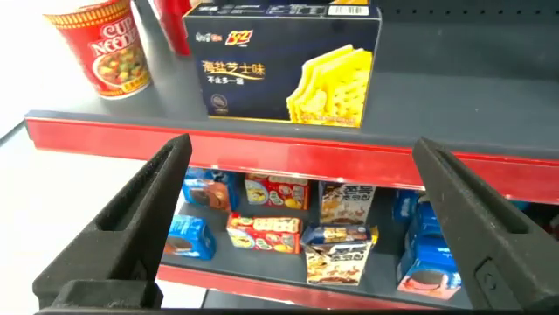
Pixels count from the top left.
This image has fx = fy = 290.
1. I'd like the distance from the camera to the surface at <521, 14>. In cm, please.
around 39cm
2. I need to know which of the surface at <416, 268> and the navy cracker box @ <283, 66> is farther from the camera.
the surface at <416, 268>
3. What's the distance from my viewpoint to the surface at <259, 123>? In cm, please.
around 29cm
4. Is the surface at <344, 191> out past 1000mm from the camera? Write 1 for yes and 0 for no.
0
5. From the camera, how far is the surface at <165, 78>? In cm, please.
around 35cm
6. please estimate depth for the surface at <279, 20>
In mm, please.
around 219mm
